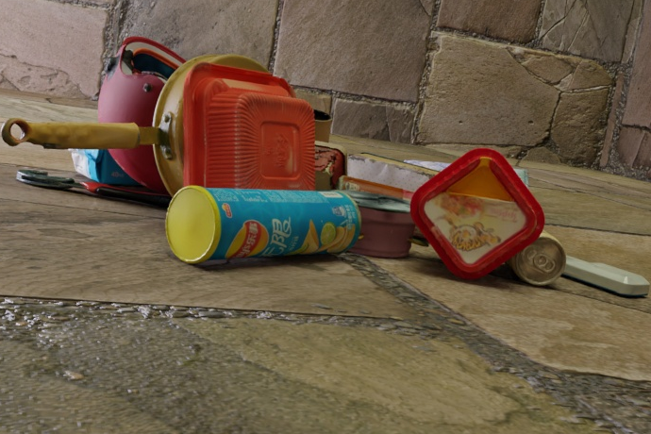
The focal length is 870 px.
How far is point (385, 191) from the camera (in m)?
1.100
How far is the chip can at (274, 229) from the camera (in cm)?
86.2
